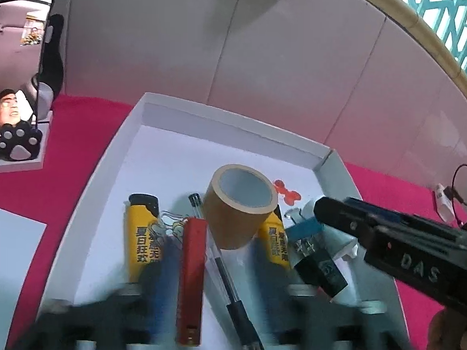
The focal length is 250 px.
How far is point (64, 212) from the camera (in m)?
0.169
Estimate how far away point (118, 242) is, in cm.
16.8
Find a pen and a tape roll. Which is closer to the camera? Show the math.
Pen: at (251, 345), depth ≈ 12.9 cm
Tape roll: at (251, 192), depth ≈ 18.3 cm
Depths: 12.9 < 18.3
Closer to the camera: pen
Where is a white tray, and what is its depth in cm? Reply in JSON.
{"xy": [169, 147], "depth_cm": 26.2}
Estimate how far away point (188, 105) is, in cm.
26.2
